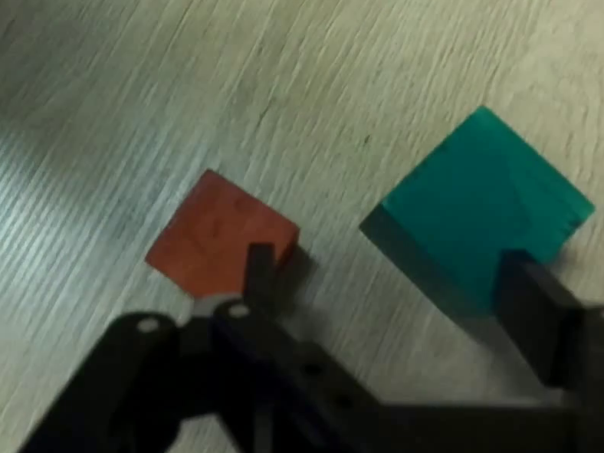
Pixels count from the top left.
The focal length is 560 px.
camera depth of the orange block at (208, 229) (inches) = 7
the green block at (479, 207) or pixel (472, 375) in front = green block at (479, 207)
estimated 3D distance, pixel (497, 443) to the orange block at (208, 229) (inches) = 5
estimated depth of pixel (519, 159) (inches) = 7
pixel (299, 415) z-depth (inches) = 3
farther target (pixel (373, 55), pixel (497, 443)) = pixel (373, 55)
